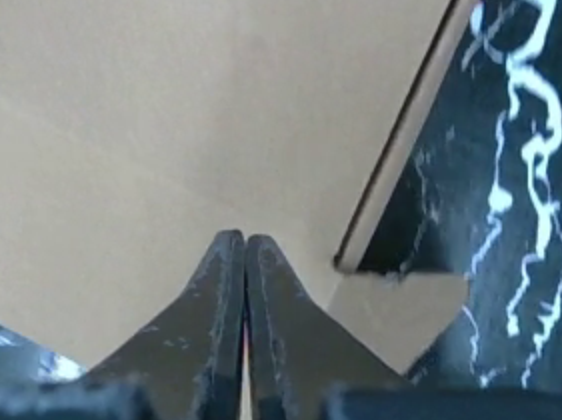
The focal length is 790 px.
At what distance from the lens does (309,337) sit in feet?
0.316

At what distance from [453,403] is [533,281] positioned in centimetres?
21.7

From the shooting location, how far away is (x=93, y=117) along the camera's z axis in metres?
0.181

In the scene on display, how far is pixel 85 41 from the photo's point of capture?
0.589ft

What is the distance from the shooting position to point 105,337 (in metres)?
0.193

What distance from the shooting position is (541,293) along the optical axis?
240mm

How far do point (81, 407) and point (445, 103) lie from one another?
0.222m

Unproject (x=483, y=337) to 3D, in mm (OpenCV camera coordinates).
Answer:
(61, 38, 242)

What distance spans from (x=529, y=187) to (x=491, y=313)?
4.0 cm

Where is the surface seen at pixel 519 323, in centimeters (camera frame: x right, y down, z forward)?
(7.1, 3.4, 24.1)

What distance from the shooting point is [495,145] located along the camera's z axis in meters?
0.242

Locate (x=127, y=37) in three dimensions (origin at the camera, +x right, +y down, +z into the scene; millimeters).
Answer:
(-36, -40, 178)

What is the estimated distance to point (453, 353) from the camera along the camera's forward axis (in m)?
0.243

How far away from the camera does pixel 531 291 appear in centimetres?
24.0

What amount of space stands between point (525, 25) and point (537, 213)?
58 millimetres

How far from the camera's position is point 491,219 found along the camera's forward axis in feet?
0.794
